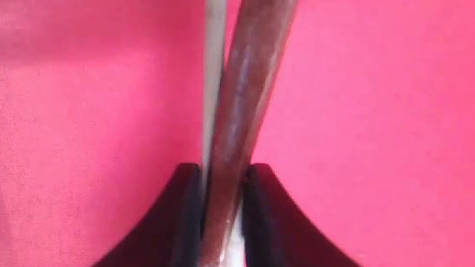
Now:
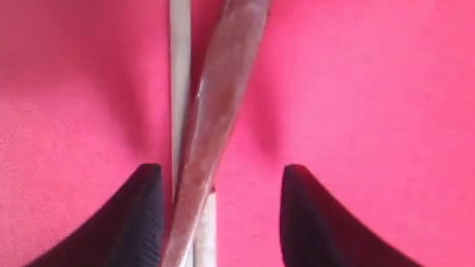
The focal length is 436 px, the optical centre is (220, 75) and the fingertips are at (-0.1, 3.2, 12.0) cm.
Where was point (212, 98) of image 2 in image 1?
[241, 69]
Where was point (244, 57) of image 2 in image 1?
[273, 24]
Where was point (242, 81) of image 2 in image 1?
[271, 51]
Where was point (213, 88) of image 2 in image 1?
[243, 61]
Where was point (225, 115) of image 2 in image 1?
[254, 89]
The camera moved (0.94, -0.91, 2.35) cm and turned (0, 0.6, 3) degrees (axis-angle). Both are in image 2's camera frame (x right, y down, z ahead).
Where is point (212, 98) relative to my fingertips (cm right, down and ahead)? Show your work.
Same point in image 1: (241, 69)
Lens distortion: small
With the camera's turn undone = (241, 69) rotated by (0, -0.6, -3) degrees = (236, 68)
Parallax in y = 68 - 98 = -30 px
Pixels from centre = 68 - 75 = -7 px
Depth = (focal length · move down - pixels from centre · move ahead) / parallax = (436 · (-0.91) - (-7) · 2.35) / (-30) = (-396.76 - (-16.45)) / (-30) = -380.31 / (-30) = 12.7 cm
Right of the camera = (x - centre x) · depth / focal length = (212 - 220) · 12.7 / 436 = -0.2 cm
Down from the camera = (y - centre y) · depth / focal length = (98 - 75) · 12.7 / 436 = 0.7 cm
Offset = (right, down, depth) - fingertips = (-0.2, 0.7, 12.7) - (-0.1, 3.2, 12.0) = (-0.1, -2.5, 0.7) cm
If I closed now, would that point be between the fingertips? no
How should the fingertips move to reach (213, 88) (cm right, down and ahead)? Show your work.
Same point in image 1: (243, 61)
Lens distortion: small
With the camera's turn undone = (243, 61) rotated by (0, -0.6, -3) degrees = (238, 60)
Parallax in y = 60 - 88 = -28 px
Pixels from centre = 60 - 75 = -15 px
Depth = (focal length · move down - pixels from centre · move ahead) / parallax = (436 · (-0.91) - (-15) · 2.35) / (-28) = (-396.76 - (-35.25)) / (-28) = -361.51 / (-28) = 12.9 cm
Right of the camera = (x - centre x) · depth / focal length = (213 - 220) · 12.9 / 436 = -0.2 cm
Down from the camera = (y - centre y) · depth / focal length = (88 - 75) · 12.9 / 436 = 0.4 cm
Offset = (right, down, depth) - fingertips = (-0.2, 0.4, 12.9) - (-0.1, 3.2, 12.0) = (-0.1, -2.8, 0.9) cm
If I closed now, would that point be between the fingertips? no
